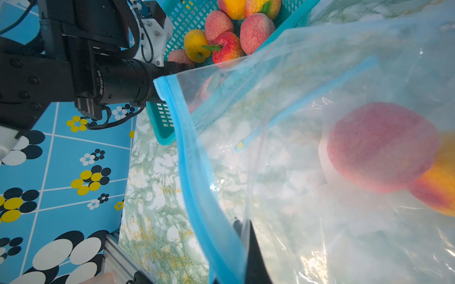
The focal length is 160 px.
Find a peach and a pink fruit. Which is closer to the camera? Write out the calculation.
Peach: at (258, 27), depth ≈ 27.0 cm
Pink fruit: at (218, 24), depth ≈ 32.5 cm
Depths: 27.0 < 32.5
Closer: peach
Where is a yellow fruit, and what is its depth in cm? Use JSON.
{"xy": [195, 39], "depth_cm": 35.9}
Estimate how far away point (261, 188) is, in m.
0.307
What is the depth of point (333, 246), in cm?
23.8
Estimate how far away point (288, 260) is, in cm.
26.5
